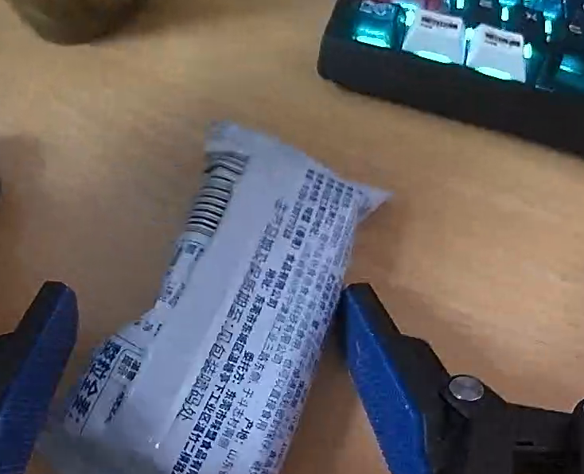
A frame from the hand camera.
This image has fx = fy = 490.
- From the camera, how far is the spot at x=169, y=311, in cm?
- 10.4cm
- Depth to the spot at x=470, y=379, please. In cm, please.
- 8.6cm
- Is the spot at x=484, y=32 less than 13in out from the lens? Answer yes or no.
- yes
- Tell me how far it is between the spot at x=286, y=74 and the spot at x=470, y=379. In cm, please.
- 13.1cm
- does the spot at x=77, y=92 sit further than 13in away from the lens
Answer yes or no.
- no
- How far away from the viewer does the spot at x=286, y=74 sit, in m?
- 0.176m
